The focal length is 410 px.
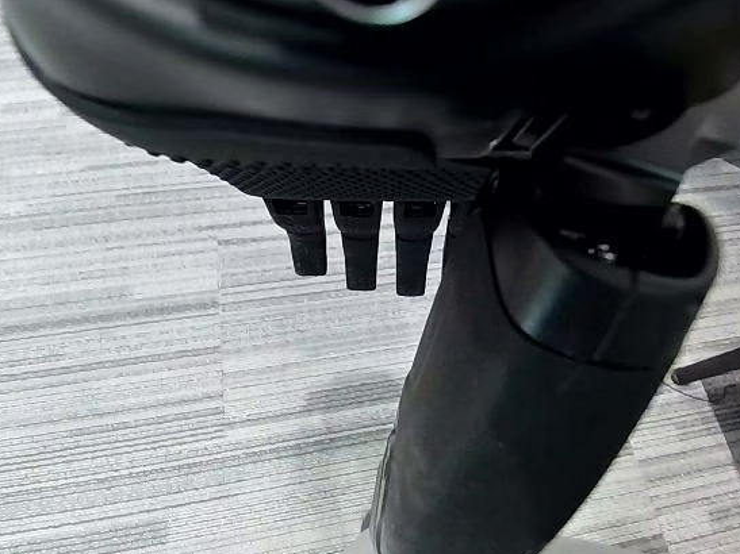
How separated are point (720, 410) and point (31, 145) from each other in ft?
3.62

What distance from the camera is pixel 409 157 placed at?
0.07 meters

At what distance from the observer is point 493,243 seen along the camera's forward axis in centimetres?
7.0

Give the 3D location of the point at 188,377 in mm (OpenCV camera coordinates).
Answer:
(-235, 131, 558)

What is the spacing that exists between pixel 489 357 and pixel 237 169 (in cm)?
6.6

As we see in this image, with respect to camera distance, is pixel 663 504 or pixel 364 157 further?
pixel 663 504

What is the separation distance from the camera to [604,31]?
48 mm

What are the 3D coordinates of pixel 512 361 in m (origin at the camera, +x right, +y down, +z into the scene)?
(0.026, 0.016, 0.074)

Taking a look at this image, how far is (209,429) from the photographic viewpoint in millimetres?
536

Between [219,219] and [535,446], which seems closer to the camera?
[535,446]

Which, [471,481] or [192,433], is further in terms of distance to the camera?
[192,433]

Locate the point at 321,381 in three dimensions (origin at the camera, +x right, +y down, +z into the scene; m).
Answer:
(-0.064, 0.141, 0.559)

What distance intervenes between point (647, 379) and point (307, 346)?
21.24 inches

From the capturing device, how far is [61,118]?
710mm

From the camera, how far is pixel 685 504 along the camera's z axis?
20.08 inches

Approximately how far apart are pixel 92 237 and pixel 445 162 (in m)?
0.69

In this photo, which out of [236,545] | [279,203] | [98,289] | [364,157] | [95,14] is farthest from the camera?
[98,289]

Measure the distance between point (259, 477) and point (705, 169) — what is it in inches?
34.23

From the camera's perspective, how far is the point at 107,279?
0.61 m

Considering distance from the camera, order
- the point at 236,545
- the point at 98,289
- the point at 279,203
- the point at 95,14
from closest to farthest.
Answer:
the point at 95,14, the point at 279,203, the point at 236,545, the point at 98,289

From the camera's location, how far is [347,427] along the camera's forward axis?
1.767ft

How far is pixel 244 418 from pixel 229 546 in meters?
0.14

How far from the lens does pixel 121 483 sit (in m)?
0.51
